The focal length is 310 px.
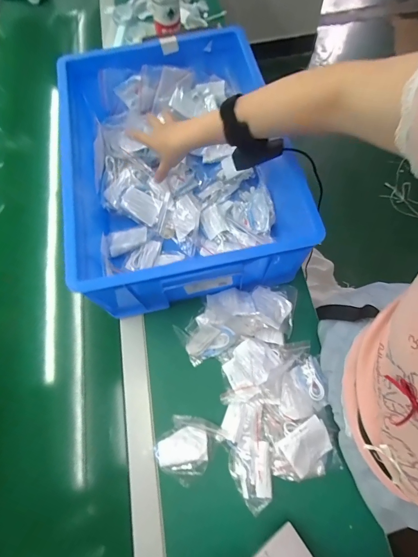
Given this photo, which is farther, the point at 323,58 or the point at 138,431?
the point at 323,58

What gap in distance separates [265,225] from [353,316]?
0.225 metres

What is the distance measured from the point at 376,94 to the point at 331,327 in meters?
0.291

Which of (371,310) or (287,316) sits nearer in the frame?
(371,310)

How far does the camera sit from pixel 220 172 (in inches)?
24.41

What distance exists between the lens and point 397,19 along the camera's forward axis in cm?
200.2

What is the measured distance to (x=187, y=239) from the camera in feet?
1.914

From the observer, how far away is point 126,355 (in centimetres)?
53.2

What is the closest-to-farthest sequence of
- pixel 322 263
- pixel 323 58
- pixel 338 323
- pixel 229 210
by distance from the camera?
pixel 338 323, pixel 229 210, pixel 322 263, pixel 323 58

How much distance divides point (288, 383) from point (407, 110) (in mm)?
389

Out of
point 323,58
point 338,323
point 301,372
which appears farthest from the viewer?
point 323,58

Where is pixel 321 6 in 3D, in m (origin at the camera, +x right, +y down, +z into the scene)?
(0.743, -1.802, 2.044)

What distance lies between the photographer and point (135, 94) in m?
0.613

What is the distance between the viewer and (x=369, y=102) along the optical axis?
0.321 metres

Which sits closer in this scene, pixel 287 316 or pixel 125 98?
pixel 287 316

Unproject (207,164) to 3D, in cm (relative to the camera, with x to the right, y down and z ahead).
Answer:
(-0.3, -23.7, 64.3)

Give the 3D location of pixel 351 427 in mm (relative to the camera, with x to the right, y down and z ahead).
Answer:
(170, 177, 367)

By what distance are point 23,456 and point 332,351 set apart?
847 mm

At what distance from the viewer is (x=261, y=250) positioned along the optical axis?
0.407 m

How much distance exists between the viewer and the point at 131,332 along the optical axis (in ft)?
1.772

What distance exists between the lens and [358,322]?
403 millimetres

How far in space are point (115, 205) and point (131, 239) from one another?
74mm

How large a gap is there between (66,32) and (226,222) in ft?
3.041
